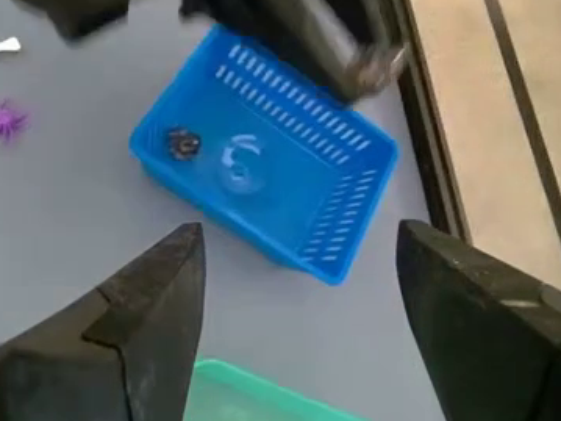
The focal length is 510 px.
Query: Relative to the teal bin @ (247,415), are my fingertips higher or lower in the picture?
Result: Higher
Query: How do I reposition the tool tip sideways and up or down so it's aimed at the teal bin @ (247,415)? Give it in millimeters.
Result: 13 mm left, 201 mm down
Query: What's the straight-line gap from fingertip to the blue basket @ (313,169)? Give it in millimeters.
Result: Roughly 280 mm
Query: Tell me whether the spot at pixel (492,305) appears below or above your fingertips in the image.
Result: Below
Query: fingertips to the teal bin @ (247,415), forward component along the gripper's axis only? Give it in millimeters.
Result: Roughly 147 mm
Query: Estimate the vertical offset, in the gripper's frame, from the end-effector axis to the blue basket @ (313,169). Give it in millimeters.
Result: 81 mm down
